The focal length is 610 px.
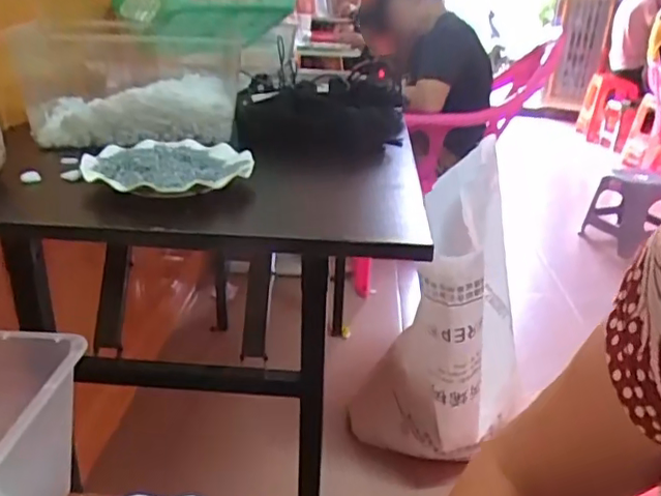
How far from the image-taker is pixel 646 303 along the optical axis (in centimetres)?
26.7

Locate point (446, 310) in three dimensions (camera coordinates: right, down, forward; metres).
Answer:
(0.197, 0.105, 1.020)

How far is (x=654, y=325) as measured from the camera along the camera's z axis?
0.26m

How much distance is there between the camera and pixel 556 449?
333 mm

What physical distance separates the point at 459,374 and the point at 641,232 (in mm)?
1839

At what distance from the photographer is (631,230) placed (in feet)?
8.29

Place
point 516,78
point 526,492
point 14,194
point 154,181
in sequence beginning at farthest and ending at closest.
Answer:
point 516,78 > point 14,194 > point 154,181 > point 526,492

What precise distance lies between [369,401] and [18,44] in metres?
1.03

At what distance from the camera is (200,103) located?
0.88 meters

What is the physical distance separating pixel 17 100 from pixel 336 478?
3.221 ft

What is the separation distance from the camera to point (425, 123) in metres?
1.74

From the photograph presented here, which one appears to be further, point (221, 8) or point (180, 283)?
point (180, 283)

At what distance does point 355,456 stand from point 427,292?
21.34 inches

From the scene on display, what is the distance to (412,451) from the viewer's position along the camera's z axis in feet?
4.42

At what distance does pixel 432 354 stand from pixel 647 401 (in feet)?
2.69

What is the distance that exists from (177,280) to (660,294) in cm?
186.5

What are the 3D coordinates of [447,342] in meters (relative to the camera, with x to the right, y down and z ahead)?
(0.203, 0.163, 1.042)

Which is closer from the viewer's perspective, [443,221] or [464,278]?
[464,278]

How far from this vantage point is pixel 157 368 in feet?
2.60

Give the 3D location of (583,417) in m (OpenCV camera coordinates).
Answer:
(0.142, 0.095, 0.333)

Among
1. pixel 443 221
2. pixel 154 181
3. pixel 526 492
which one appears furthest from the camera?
pixel 443 221

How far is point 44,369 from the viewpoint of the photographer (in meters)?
0.56

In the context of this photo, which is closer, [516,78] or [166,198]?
[166,198]
